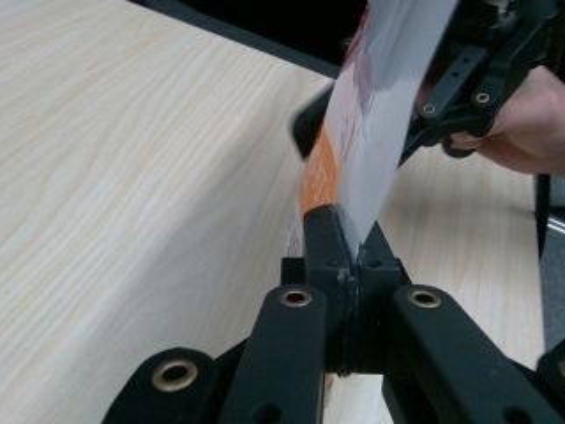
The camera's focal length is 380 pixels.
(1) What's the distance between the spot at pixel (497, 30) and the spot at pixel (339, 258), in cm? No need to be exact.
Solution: 16 cm
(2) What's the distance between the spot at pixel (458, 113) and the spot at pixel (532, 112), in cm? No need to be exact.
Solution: 7 cm
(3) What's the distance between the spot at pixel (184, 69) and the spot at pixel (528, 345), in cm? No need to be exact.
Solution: 37 cm
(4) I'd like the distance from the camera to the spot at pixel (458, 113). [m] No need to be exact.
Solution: 0.18 m
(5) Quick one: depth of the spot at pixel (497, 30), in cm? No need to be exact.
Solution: 17 cm
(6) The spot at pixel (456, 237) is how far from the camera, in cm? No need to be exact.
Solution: 30 cm
